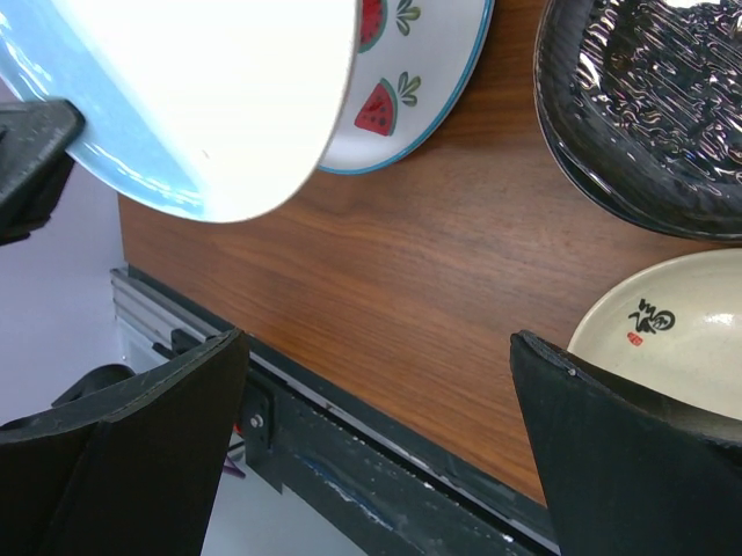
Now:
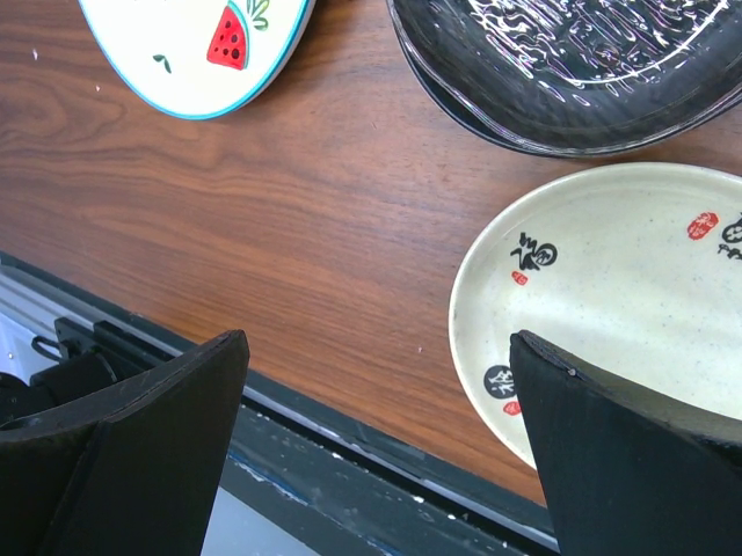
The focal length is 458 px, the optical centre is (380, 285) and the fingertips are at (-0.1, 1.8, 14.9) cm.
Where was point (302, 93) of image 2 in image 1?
[438, 158]
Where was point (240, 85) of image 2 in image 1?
[383, 148]
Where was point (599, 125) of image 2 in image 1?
[730, 214]
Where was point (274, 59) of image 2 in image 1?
[419, 130]
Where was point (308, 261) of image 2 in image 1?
[425, 303]
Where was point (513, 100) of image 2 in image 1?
[644, 183]
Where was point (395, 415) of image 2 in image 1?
[494, 453]
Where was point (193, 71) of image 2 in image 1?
[339, 132]
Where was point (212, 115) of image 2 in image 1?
[353, 172]
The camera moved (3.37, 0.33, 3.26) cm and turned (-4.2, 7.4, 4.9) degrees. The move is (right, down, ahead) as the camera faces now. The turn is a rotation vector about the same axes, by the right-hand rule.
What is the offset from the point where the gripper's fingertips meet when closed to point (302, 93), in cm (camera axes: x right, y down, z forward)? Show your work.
Match in image 1: (438, 158)
Lens distortion: small
With the camera's turn undone = (438, 158) rotated by (4.2, -7.4, -4.9) degrees = (367, 120)
Shift in x = 367 - 302 = 65 px
Pixels from centre = 367 - 380 = -13 px
Depth = (focal length × move right - pixels from centre × move ahead) / shift = (458 × 3.37 - (-13) × 3.26) / 65 = (1543.46 - (-42.38)) / 65 = 1585.84 / 65 = 24.4 cm
Right of the camera = (x - centre x) × depth / focal length = (302 - 380) × 24.4 / 458 = -4.2 cm
Down from the camera = (y - centre y) × depth / focal length = (93 - 285) × 24.4 / 458 = -10.2 cm
Offset = (right, down, depth) - fingertips = (-4.2, -10.2, 24.4) - (-0.1, 1.8, 14.9) = (-4.1, -12.0, 9.5) cm
Between the fingers? no
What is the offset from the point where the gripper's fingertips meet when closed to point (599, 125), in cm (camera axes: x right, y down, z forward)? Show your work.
Match in image 1: (730, 214)
Lens distortion: small
With the camera's turn undone = (730, 214) rotated by (4.2, -7.4, -4.9) degrees = (641, 161)
Shift in x = 641 - 599 = 42 px
Pixels from centre = 641 - 380 = 261 px
Depth = (focal length × move right - pixels from centre × move ahead) / shift = (458 × 3.37 - 261 × 3.26) / 42 = (1543.46 - 850.86) / 42 = 692.6 / 42 = 16.5 cm
Right of the camera ≈ 8.0 cm
Down from the camera ≈ -5.8 cm
Offset = (right, down, depth) - fingertips = (8.0, -5.8, 16.5) - (-0.1, 1.8, 14.9) = (8.1, -7.6, 1.6) cm
Between the fingers? no
